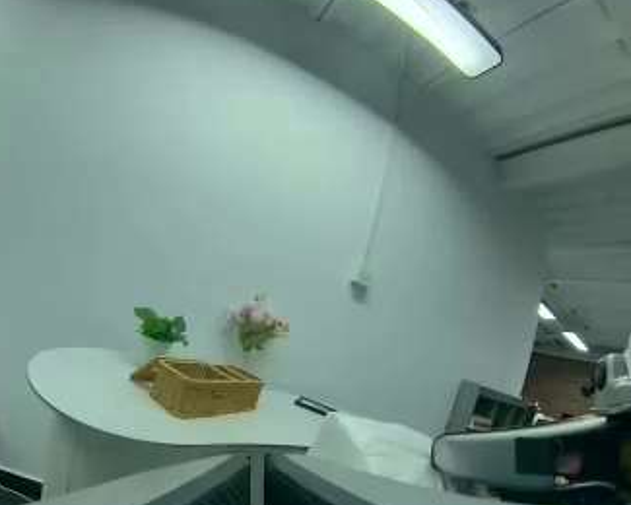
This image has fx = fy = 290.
[INFO] closer one (pixel (185, 49), pixel (410, 150)): pixel (185, 49)
[INFO] measured depth of pixel (521, 404): 6.6 feet
[INFO] pixel (332, 150) camera depth: 4.6 feet
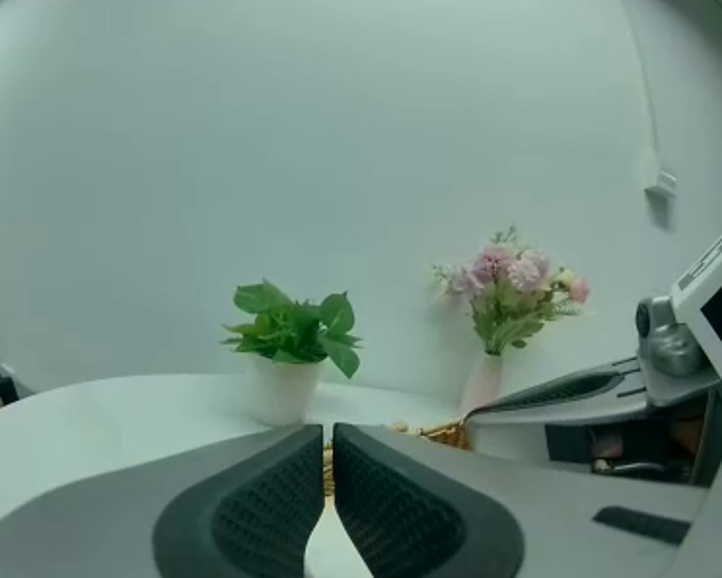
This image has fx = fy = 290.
[INFO] measured depth of pixel (119, 289): 1.8 feet
[INFO] pixel (501, 345) camera depth: 1.6 feet
